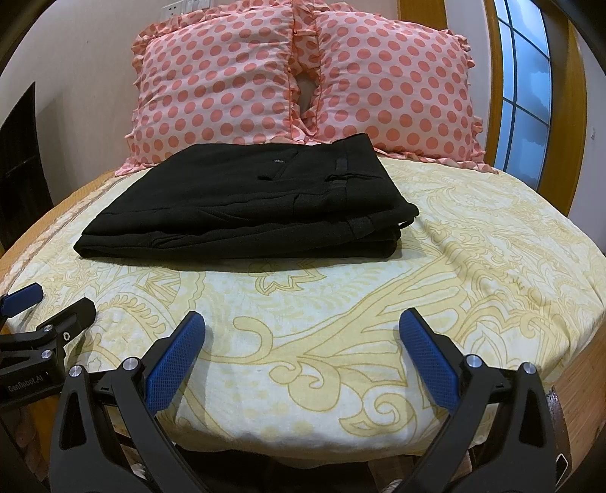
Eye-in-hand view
(1) I need to know if the surface at (296,333) is closer than 2.2 in to the camera.
Solution: No.
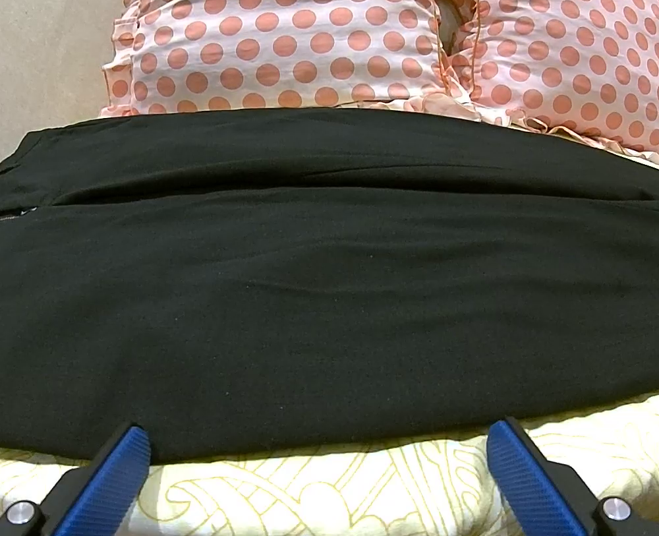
(2) I need to know if the surface at (215,45) is closer than 7.9 in to the camera.
Solution: No.
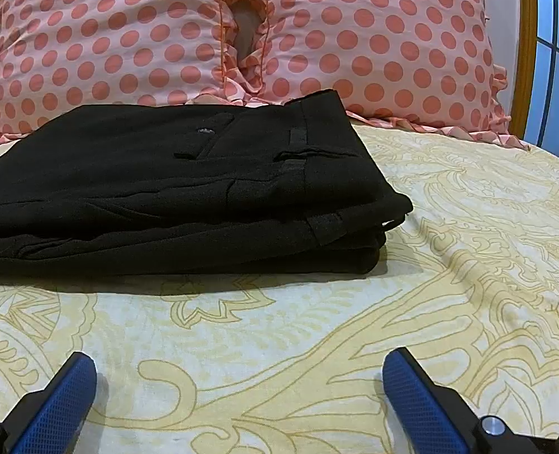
(3) I need to know if the surface at (422,182) is closer than 8 in to the camera.
Solution: No.
